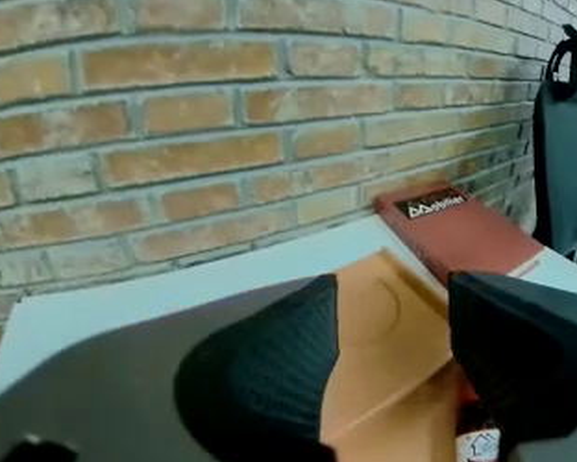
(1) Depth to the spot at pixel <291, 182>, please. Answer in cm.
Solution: 41.5 cm
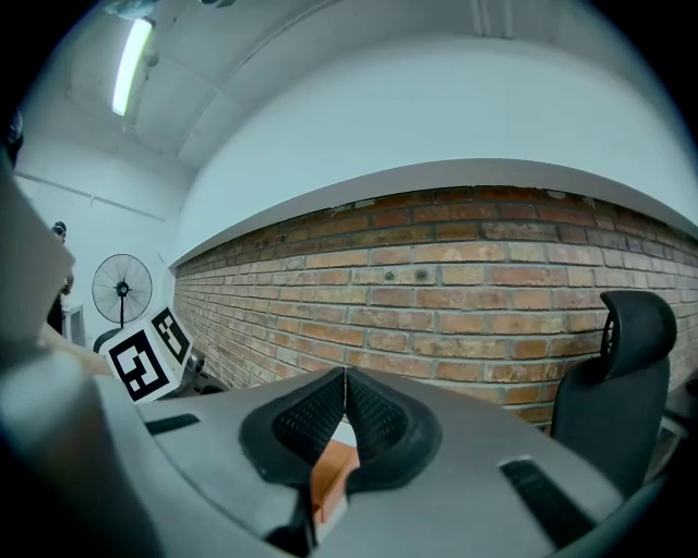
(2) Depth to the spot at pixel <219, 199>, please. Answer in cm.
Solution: 77.8 cm
